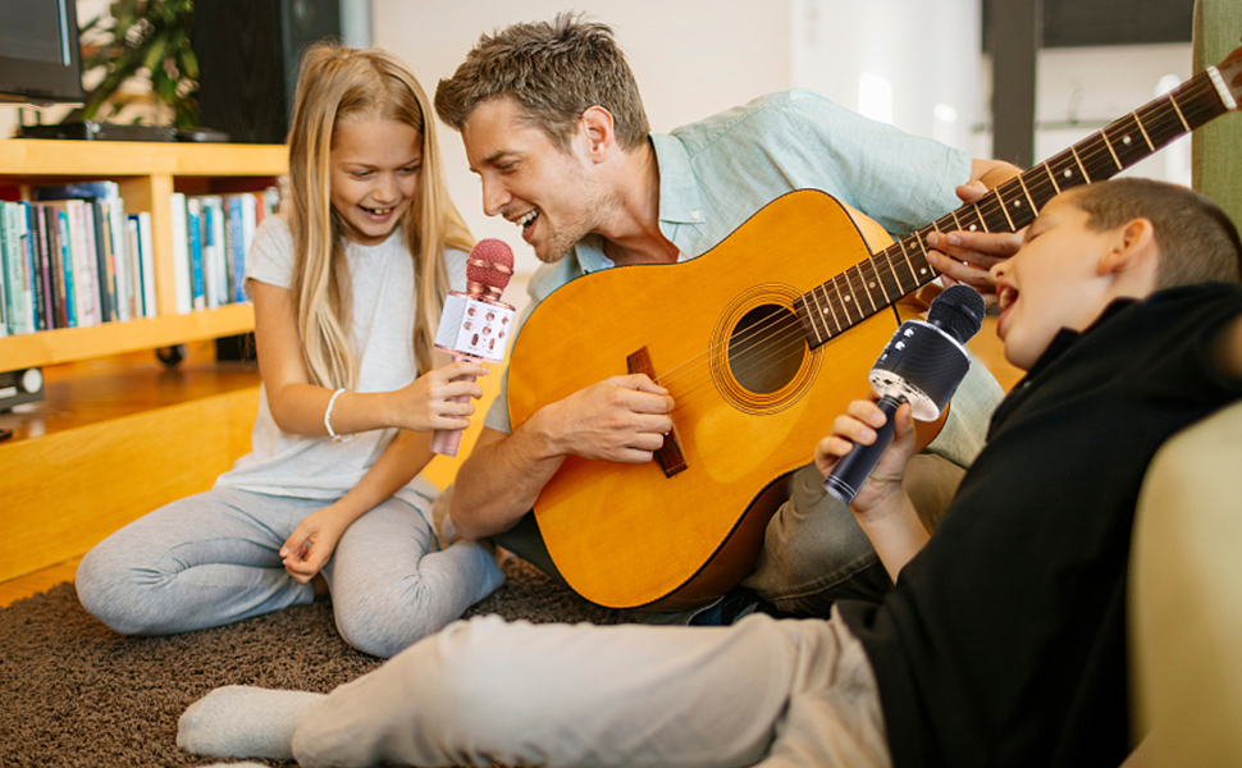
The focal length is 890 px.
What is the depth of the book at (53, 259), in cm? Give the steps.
Endpoints: (50, 206), (59, 329)
Real size: about 28.7 cm
Size in the image = sqrt((59 - 50)^2 + (329 - 206)^2) = 123 px
Depth = focal length * real size / size in the image = 890 * 28.7 / 123 = 207.7 cm
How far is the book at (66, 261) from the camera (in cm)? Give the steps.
Endpoints: (62, 209), (73, 327)
Real size: about 28.2 cm
Size in the image = sqrt((73 - 62)^2 + (327 - 209)^2) = 119 px
Depth = focal length * real size / size in the image = 890 * 28.2 / 119 = 210.9 cm
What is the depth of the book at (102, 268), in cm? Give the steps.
Endpoints: (99, 202), (109, 321)
Real size: about 29.5 cm
Size in the image = sqrt((109 - 99)^2 + (321 - 202)^2) = 119 px
Depth = focal length * real size / size in the image = 890 * 29.5 / 119 = 220.6 cm
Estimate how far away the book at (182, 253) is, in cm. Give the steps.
Endpoints: (177, 193), (184, 313)
Real size: about 33.1 cm
Size in the image = sqrt((184 - 177)^2 + (313 - 193)^2) = 120 px
Depth = focal length * real size / size in the image = 890 * 33.1 / 120 = 245.5 cm
